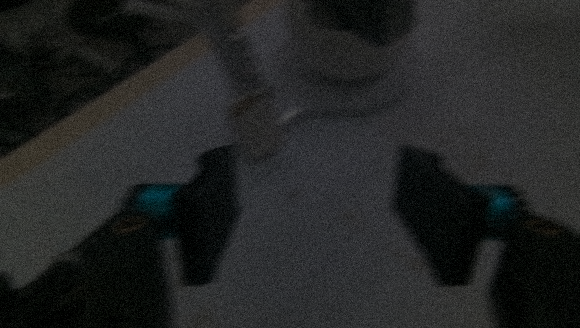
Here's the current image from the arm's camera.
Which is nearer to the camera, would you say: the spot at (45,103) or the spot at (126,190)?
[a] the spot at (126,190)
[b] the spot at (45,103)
a
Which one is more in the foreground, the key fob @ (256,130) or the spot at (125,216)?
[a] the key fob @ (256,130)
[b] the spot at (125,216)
b
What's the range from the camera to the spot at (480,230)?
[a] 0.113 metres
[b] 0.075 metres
b
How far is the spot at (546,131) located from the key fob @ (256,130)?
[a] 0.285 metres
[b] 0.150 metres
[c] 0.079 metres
a
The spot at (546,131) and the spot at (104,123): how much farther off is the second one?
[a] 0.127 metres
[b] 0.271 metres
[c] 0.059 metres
c
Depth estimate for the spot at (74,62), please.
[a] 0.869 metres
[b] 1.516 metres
b
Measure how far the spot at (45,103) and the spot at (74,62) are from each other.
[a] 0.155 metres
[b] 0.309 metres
b
